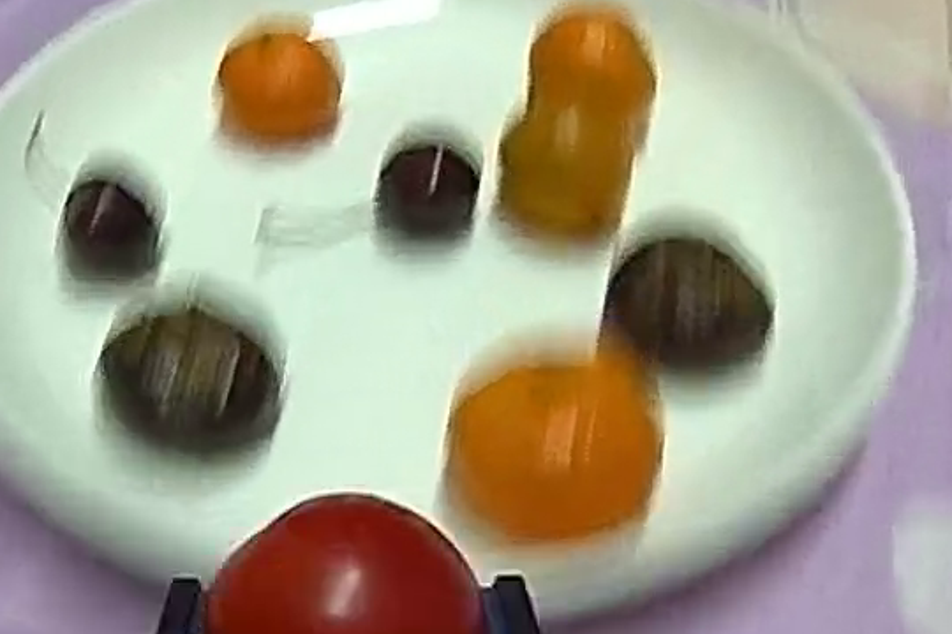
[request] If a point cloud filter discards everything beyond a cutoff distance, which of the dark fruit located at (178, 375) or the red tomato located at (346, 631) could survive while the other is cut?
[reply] the red tomato
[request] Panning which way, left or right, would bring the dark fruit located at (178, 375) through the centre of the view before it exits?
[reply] left
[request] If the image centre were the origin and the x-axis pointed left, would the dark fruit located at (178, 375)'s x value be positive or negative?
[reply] positive
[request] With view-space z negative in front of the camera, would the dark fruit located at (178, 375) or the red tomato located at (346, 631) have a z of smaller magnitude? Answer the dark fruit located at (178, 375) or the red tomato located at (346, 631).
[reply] the red tomato
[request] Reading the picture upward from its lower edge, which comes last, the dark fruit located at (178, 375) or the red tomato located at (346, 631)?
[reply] the dark fruit
